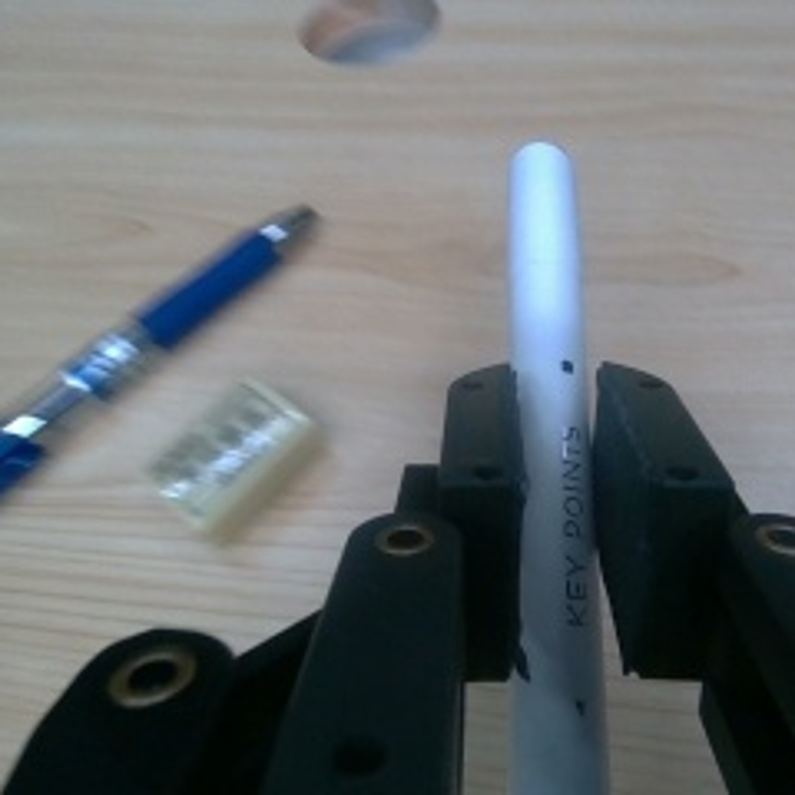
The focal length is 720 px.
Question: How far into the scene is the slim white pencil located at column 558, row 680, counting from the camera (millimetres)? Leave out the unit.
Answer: 85

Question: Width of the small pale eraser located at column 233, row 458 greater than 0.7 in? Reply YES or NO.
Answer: YES

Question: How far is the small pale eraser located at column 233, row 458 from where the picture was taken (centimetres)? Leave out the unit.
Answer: 15.0

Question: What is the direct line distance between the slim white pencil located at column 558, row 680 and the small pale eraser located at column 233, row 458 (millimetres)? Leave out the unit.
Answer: 91

